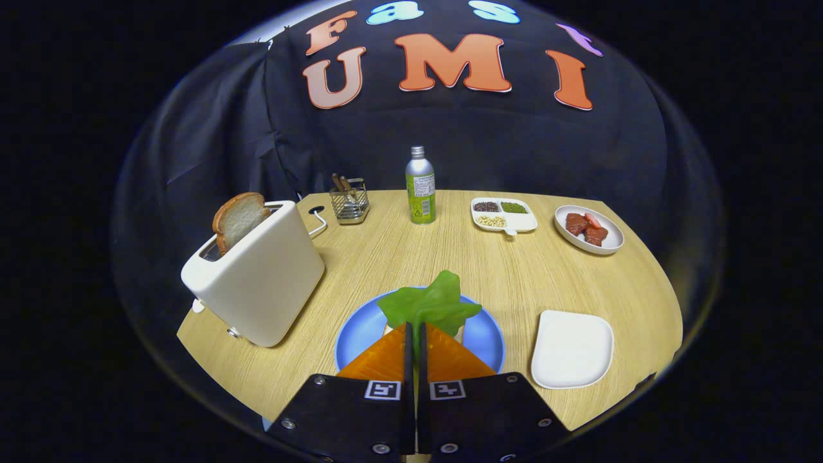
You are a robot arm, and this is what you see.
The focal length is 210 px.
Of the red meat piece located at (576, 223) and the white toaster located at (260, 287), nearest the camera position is the white toaster.
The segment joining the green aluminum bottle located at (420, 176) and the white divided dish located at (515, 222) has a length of 25.2 centimetres.
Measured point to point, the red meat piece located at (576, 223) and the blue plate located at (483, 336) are 41.3 centimetres apart.
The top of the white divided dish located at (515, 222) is 1.8 centimetres above the table.
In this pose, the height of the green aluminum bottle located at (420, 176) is 18.9 centimetres.
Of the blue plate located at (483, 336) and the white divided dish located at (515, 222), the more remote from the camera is the white divided dish.
